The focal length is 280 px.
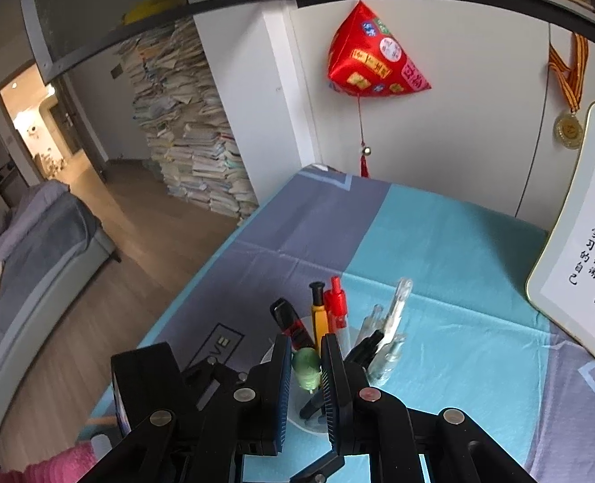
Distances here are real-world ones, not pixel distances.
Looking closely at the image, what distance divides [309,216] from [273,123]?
1.270ft

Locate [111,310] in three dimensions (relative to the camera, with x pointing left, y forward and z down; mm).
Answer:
(912, 1091, 308)

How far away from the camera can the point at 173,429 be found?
0.058 m

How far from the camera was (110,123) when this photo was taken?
2.303 meters

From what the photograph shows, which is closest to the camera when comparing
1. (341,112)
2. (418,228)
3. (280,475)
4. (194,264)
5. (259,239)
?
(280,475)

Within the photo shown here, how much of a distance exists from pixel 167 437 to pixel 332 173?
452 mm

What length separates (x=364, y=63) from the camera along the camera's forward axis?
360 mm

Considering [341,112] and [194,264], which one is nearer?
[341,112]

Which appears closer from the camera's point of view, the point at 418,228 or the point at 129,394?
the point at 129,394

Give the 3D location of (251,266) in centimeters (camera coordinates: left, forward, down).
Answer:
(5.8, 34.4, 3.1)

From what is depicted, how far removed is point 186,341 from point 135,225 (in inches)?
62.74

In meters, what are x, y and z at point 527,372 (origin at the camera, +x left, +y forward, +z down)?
(-0.222, 0.172, 0.118)

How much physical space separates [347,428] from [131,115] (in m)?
2.657

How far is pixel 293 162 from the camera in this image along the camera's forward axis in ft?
2.365

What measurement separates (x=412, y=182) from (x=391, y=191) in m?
0.252

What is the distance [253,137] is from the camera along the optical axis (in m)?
0.737

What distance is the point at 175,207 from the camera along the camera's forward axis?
1574mm

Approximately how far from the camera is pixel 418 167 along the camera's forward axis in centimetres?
56.9

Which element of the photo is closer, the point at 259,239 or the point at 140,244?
the point at 259,239

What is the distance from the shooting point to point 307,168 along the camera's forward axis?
495mm

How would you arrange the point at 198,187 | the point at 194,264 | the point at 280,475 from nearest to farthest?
the point at 280,475
the point at 194,264
the point at 198,187

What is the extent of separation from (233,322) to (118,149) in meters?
3.314

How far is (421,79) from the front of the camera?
1.336 ft
